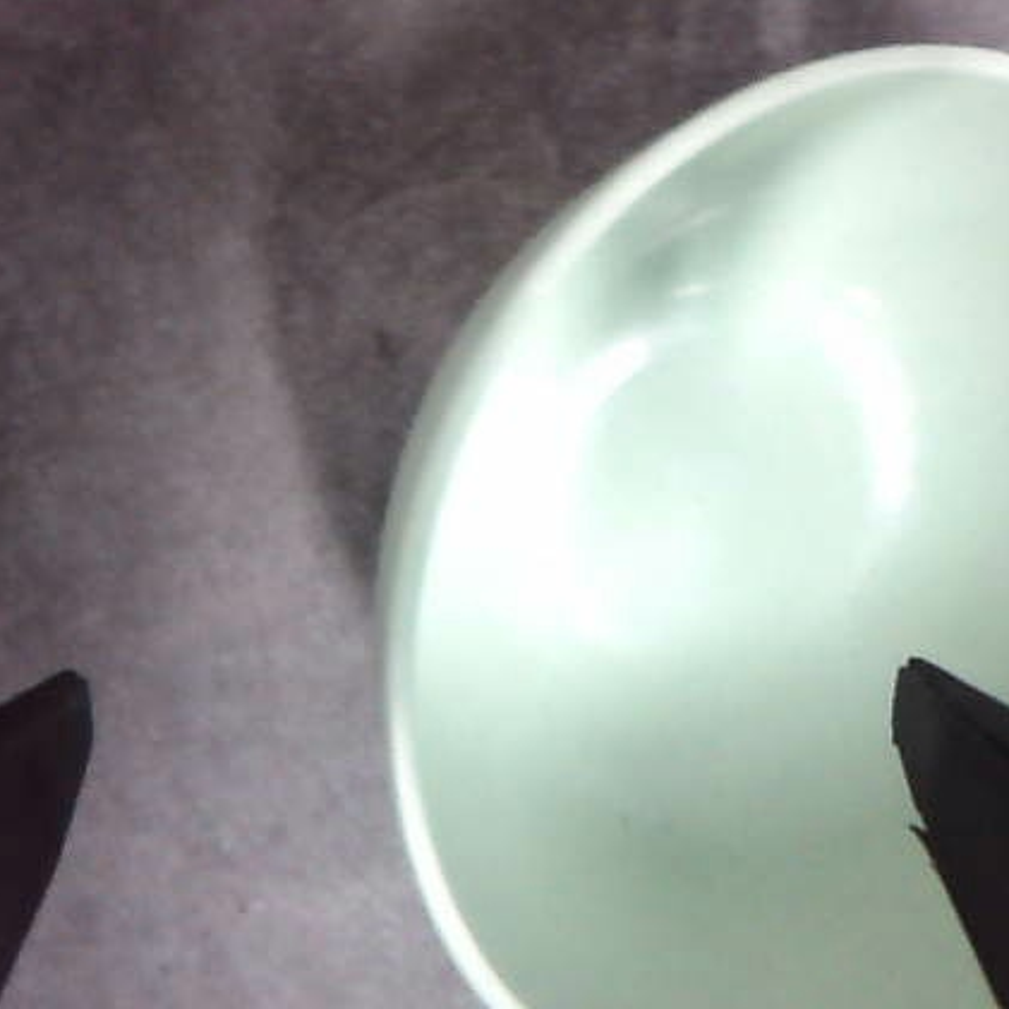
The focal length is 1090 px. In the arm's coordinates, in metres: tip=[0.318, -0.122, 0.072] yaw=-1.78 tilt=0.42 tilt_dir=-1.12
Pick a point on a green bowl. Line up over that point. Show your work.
Green bowl: pixel (866, 384)
Where the gripper would land: (430, 623)
Offset right in the picture ≈ 0.080 m
Offset up in the picture ≈ 0.030 m
Picture right, in the arm's axes = (cos(yaw), sin(yaw)) = (cos(-1.78), sin(-1.78)) = (-0.208, -0.978)
Picture up, in the arm's axes = (-sin(yaw), cos(yaw)) = (0.978, -0.208)
Move = offset right × picture right + offset up × picture up = 0.080 × (-0.208, -0.978) + 0.030 × (0.978, -0.208) = (0.013, -0.084) m
Target = tip + move = (0.318, -0.122) + (0.013, -0.084) = (0.331, -0.206) m
Distance to move = √(0.013² + (-0.084)²) = 0.085 m
Lined up before the move (within 0.02 m)? 0.085 ≥ 0.02, so no
